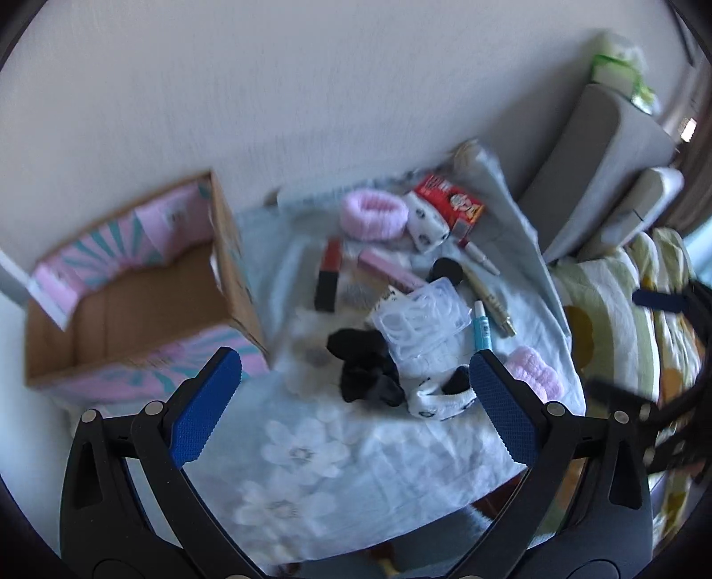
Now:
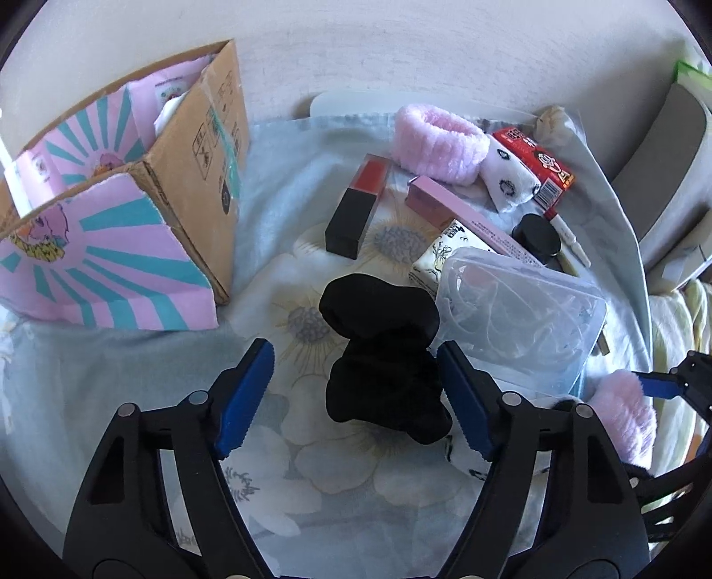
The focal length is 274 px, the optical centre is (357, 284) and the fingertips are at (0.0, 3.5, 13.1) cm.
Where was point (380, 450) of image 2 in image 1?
[371, 414]
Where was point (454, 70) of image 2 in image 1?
[377, 143]
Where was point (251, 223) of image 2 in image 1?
[264, 302]
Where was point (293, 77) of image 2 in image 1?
[260, 180]
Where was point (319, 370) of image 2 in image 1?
[329, 380]
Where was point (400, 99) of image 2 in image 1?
[341, 180]
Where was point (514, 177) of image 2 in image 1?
[428, 232]
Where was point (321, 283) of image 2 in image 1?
[319, 332]
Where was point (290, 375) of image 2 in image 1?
[315, 387]
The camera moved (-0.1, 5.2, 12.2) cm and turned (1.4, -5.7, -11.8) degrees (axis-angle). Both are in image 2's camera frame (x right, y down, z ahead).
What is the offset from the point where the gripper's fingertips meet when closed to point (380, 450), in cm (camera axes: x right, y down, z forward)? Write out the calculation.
In image 1: (371, 414)
Lens distortion: too large to triangulate
Depth by eye ≈ 12.4 cm
Right of the camera ≈ 1.2 cm
Down from the camera ≈ 8.7 cm
Offset = (right, down, depth) - fingertips = (1.2, 8.7, 12.4) - (0.0, 3.5, 13.1) = (1.2, 5.2, -0.7) cm
Between the fingers? no
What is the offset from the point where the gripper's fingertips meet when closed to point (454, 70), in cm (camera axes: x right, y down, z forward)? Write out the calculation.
In image 1: (377, 143)
Lens distortion: too large to triangulate
Depth by eye ≈ 18.6 cm
Right of the camera ≈ 9.1 cm
Down from the camera ≈ -20.0 cm
Offset = (right, down, depth) - fingertips = (9.1, -20.0, 18.6) - (0.0, 3.5, 13.1) = (9.1, -23.5, 5.5) cm
Between the fingers? no
